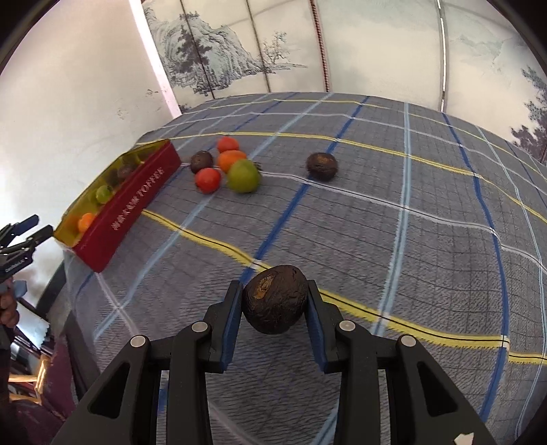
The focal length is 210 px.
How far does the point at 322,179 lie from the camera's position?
0.714 ft

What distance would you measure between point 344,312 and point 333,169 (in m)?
0.14

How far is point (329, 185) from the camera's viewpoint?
0.21 meters

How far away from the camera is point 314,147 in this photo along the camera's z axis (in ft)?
0.88

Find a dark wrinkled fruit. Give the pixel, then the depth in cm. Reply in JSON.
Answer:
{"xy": [275, 303], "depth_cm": 9.9}

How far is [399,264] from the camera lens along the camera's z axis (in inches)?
5.43

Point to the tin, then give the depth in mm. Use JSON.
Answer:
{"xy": [133, 205], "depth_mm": 244}

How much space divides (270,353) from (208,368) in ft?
0.22

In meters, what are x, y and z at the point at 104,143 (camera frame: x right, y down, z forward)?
(-1.350, -0.715, 1.189)

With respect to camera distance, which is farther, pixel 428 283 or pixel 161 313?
pixel 161 313

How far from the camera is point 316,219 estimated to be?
184mm

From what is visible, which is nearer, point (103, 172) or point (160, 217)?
point (160, 217)

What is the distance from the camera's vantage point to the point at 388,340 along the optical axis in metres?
0.07

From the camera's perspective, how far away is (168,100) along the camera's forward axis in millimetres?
1488

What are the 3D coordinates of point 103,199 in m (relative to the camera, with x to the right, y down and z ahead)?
(-0.317, -0.063, 0.301)

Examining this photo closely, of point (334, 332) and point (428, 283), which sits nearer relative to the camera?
point (334, 332)

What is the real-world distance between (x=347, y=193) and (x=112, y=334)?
0.27 meters

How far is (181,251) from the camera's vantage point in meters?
0.19

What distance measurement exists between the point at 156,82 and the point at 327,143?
195.0 centimetres
